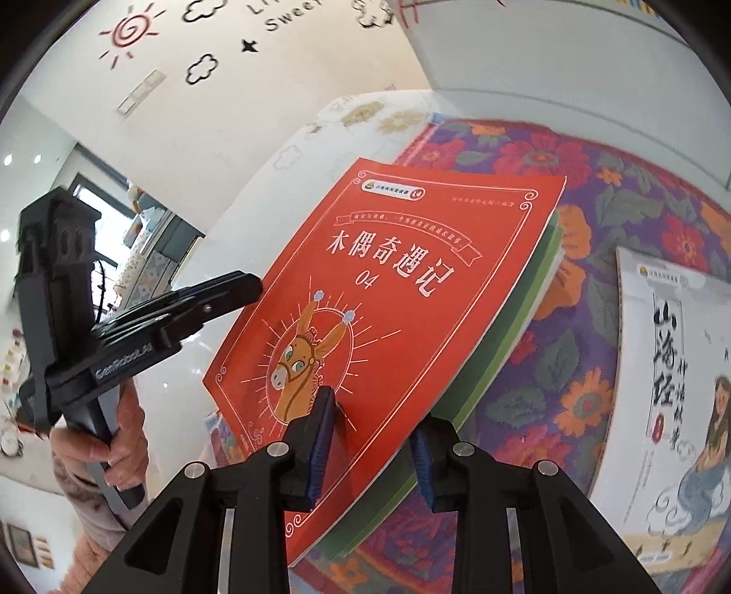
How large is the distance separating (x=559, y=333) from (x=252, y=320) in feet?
0.705

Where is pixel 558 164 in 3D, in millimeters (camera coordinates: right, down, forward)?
(191, -160, 200)

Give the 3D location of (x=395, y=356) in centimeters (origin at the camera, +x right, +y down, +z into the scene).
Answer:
(1.2, 1.4, 12.3)

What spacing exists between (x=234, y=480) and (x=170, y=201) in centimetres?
144.9

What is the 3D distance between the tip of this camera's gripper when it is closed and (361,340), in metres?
0.030

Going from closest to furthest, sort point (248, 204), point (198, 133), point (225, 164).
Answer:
point (248, 204), point (198, 133), point (225, 164)

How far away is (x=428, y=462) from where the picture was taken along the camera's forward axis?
0.247ft

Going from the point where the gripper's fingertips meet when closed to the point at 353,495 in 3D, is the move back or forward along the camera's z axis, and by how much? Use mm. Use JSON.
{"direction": "back", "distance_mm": 26}

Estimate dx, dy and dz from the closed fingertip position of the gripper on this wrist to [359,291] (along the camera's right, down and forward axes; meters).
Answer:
(-0.006, -0.054, 0.022)

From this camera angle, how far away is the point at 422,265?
0.448 feet

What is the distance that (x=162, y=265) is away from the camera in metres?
1.219

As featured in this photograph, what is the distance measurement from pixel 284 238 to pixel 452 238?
1.034 ft

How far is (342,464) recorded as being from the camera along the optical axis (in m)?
0.111

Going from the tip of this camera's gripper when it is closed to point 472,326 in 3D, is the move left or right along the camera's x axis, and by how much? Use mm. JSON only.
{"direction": "right", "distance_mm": 42}

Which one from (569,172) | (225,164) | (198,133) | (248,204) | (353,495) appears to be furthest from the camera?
(225,164)

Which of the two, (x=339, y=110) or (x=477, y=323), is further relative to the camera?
(x=339, y=110)

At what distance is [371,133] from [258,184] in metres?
0.262

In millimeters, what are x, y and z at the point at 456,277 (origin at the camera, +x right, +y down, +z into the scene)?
(41, -21, 124)

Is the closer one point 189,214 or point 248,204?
point 248,204

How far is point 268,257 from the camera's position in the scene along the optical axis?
388 mm

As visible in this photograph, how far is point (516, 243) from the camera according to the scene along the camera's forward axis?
0.113 m

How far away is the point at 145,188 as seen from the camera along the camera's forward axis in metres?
0.880

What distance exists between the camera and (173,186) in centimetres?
97.7

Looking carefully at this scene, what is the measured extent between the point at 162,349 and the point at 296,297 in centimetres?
9.0

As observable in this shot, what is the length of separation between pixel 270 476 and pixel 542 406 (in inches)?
6.26

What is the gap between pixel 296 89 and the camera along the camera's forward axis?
1051 millimetres

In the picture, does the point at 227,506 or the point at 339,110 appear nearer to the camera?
the point at 227,506
